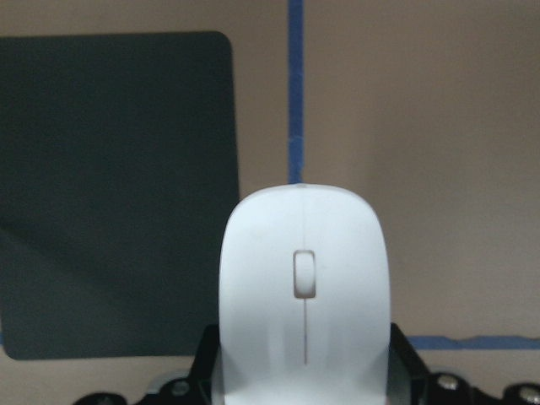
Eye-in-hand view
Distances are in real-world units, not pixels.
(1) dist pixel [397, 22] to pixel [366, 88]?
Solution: 45 millimeters
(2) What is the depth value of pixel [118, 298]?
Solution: 255 millimeters
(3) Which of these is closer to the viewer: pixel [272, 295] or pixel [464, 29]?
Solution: Pixel [272, 295]
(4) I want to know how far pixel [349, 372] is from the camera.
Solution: 132 millimeters
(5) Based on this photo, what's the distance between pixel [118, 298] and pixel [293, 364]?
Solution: 164 millimeters
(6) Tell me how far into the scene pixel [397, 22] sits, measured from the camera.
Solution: 248 millimeters
